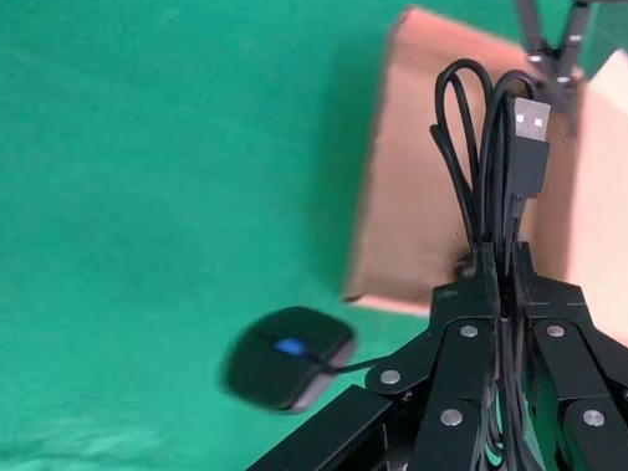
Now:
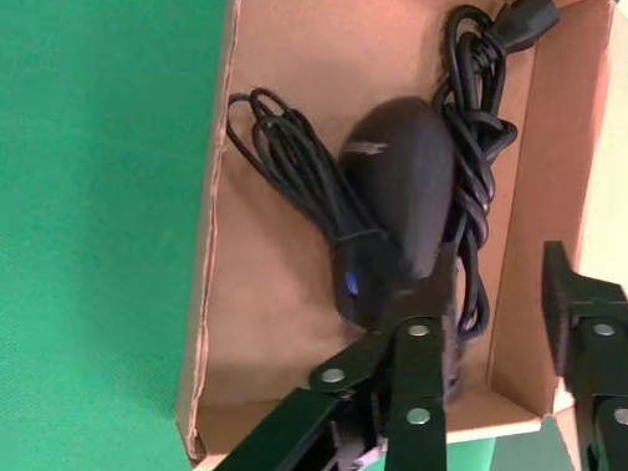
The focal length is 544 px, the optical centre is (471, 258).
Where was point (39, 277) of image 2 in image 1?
[285, 211]
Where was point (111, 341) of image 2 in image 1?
[311, 247]
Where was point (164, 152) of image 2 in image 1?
[342, 158]
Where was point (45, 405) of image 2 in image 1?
[281, 274]
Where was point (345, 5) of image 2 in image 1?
[430, 90]
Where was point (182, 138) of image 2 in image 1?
[350, 152]
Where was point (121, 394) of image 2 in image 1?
[313, 276]
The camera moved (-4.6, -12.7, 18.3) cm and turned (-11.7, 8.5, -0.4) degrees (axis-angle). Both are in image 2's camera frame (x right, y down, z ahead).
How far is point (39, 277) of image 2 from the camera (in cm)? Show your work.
Same point in image 1: (285, 211)
Lens distortion: small
Corrected for the turn = (285, 211) rotated by (11.7, -8.5, 0.4) degrees = (180, 86)
Parallax in y = 86 - 277 = -191 px
Pixels from centre = 86 - 258 = -172 px
Depth = (focal length * move down - pixels from centre * move ahead) / parallax = (544 * (-12.7) - (-172) * 18.3) / (-191) = (-6908.8 - (-3147.6)) / (-191) = -3761.2 / (-191) = 19.7 cm
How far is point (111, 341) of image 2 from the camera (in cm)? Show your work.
Same point in image 1: (311, 247)
Lens distortion: small
Corrected for the turn = (311, 247) rotated by (11.7, -8.5, 0.4) degrees = (213, 128)
Parallax in y = 128 - 341 = -213 px
Pixels from centre = 128 - 258 = -130 px
Depth = (focal length * move down - pixels from centre * move ahead) / parallax = (544 * (-12.7) - (-130) * 18.3) / (-213) = (-6908.8 - (-2379)) / (-213) = -4529.8 / (-213) = 21.3 cm
